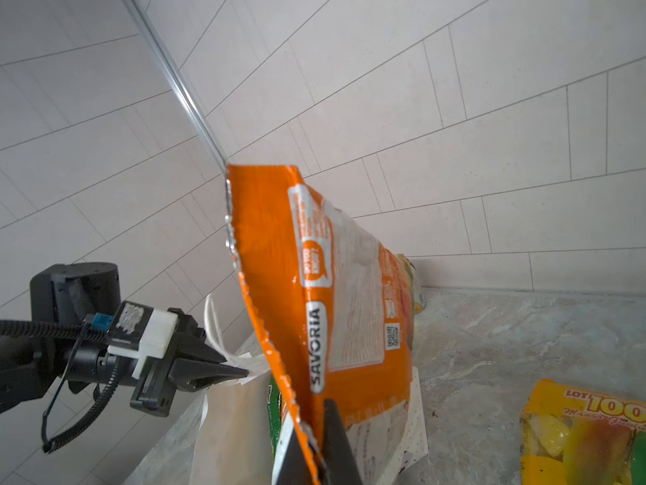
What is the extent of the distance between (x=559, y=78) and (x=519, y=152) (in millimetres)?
96

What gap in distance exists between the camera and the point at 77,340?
0.28 metres

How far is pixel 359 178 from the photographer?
0.64 m

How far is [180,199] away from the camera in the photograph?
0.80 meters

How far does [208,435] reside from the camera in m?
0.30

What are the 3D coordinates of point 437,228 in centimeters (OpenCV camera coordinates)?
(24.8, -2.5, 59.9)

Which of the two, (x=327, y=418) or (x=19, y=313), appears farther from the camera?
(x=19, y=313)

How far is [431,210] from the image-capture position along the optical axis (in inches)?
22.98

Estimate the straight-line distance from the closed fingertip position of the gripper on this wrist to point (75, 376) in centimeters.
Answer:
34.0

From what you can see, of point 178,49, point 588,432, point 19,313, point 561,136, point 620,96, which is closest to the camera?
point 588,432

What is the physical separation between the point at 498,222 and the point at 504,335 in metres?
0.19

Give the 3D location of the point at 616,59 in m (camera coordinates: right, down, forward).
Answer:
(0.351, -0.204, 0.348)

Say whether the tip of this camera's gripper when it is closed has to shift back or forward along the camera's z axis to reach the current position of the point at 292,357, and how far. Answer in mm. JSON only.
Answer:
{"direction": "back", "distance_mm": 18}

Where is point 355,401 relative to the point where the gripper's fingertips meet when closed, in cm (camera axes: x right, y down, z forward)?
(1.5, -0.2, 0.6)

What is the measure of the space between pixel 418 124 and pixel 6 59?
856 millimetres

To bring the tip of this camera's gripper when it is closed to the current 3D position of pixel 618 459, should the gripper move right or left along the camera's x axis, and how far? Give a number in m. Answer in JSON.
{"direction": "right", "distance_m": 0.293}

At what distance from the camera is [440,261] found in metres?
0.64

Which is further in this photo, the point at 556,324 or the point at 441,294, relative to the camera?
the point at 441,294

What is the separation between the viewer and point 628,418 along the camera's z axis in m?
0.28

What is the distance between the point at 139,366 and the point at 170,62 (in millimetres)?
819

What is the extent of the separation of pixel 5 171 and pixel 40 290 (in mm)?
507

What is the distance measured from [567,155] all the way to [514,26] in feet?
0.61

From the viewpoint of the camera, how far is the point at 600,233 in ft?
1.45

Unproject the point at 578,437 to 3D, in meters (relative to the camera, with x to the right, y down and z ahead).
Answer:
(0.273, 0.195, 0.282)

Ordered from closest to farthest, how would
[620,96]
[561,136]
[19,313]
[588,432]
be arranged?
[588,432], [620,96], [561,136], [19,313]

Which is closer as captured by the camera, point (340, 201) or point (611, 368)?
point (611, 368)

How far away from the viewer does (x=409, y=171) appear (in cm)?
56.5
